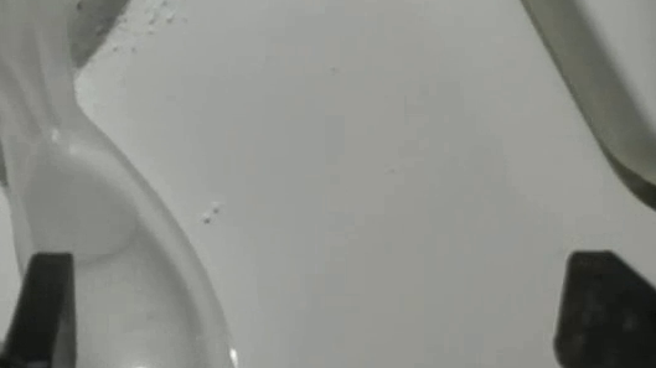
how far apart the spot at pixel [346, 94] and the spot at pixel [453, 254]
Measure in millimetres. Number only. 42
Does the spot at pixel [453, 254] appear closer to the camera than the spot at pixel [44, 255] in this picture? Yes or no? no
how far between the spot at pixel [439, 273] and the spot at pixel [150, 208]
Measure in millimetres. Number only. 65
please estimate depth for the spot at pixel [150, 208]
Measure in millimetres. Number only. 194
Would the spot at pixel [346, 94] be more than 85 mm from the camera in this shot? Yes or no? yes
